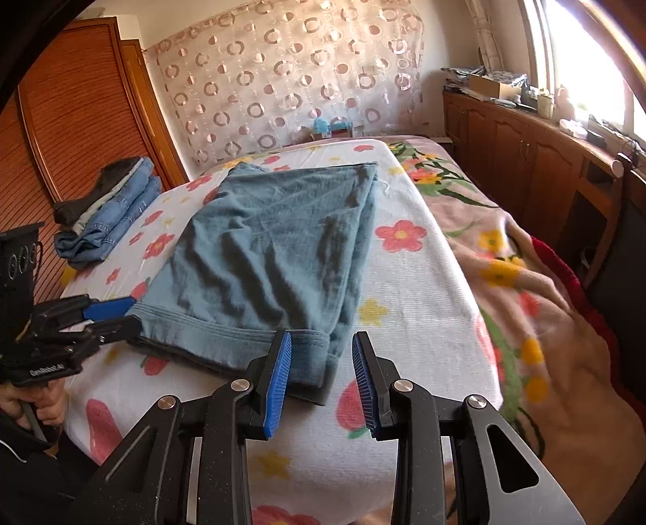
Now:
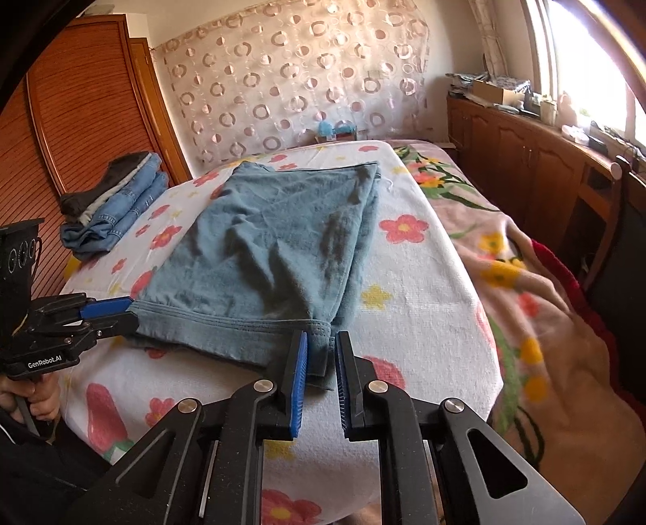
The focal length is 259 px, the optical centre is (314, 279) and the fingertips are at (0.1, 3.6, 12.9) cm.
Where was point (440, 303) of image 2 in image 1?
[438, 317]
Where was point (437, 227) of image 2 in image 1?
[435, 233]
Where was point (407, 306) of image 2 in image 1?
[404, 321]
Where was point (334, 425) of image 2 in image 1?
[329, 446]
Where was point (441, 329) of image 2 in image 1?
[440, 346]
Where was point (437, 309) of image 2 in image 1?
[436, 324]
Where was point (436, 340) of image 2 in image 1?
[434, 357]
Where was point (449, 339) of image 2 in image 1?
[448, 356]
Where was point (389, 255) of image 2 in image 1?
[385, 265]
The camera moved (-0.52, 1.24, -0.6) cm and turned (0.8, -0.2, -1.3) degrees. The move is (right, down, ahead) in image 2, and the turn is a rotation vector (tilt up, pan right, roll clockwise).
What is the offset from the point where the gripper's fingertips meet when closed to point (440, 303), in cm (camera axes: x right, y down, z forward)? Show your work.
In image 1: (438, 317)
Lens distortion: too large to triangulate
Estimated depth ≈ 15.1 cm
Right of the camera ≈ 8.0 cm
Down from the camera ≈ 1.5 cm
From the fingertips = (right, down, depth) − fingertips = (8.0, 1.5, 15.1) − (0.1, 3.6, 12.9) = (7.9, -2.1, 2.2) cm
Would the fingertips close on that exact spot? no
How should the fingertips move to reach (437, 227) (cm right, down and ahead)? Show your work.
In image 1: (435, 233)
Lens distortion: too large to triangulate
Estimated depth ≈ 20.6 cm
Right of the camera ≈ 10.7 cm
Down from the camera ≈ -4.6 cm
From the fingertips = (right, down, depth) − fingertips = (10.7, -4.6, 20.6) − (0.1, 3.6, 12.9) = (10.6, -8.2, 7.7) cm
Would the fingertips close on that exact spot? no
